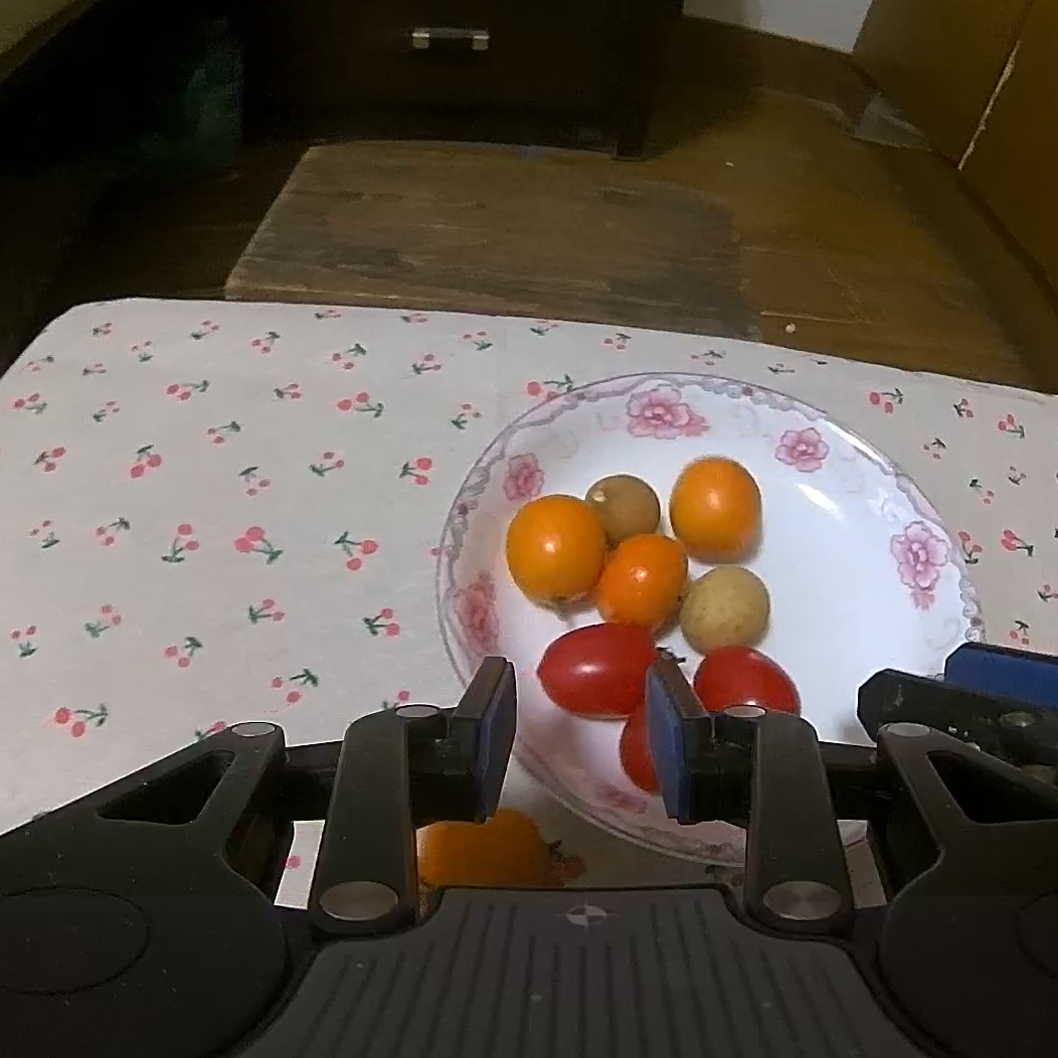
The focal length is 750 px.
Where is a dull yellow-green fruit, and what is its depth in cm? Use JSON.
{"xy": [724, 608], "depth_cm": 23.4}
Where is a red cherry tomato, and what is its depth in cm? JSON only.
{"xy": [589, 668], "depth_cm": 21.4}
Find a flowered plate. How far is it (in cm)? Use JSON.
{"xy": [858, 563], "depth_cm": 27.4}
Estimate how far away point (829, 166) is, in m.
1.087
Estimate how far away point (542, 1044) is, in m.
0.044
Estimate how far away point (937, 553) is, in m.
0.258
